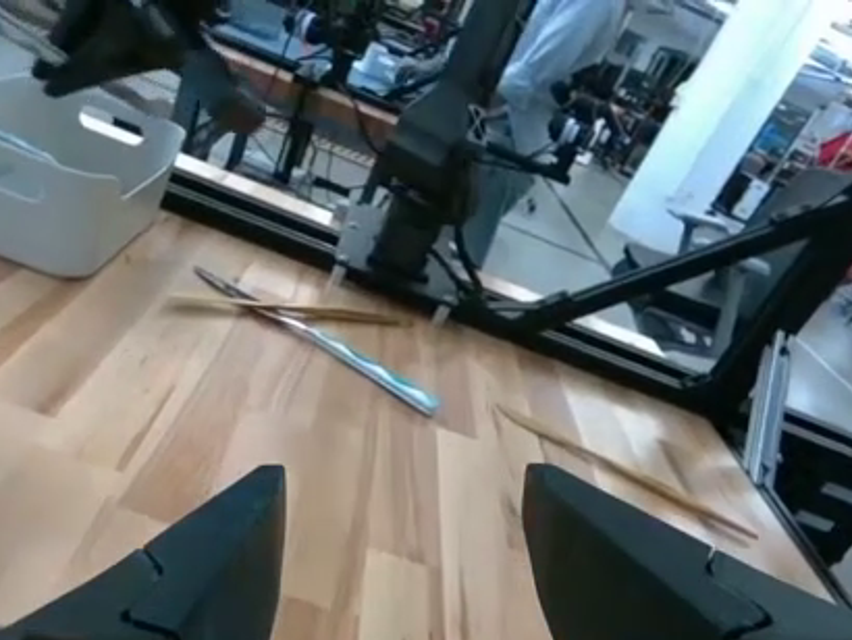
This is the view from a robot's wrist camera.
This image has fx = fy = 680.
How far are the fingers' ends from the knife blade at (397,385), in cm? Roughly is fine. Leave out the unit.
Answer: 40
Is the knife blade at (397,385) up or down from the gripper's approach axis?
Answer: down
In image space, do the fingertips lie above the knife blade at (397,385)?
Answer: no
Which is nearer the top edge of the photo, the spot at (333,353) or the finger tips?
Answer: the spot at (333,353)
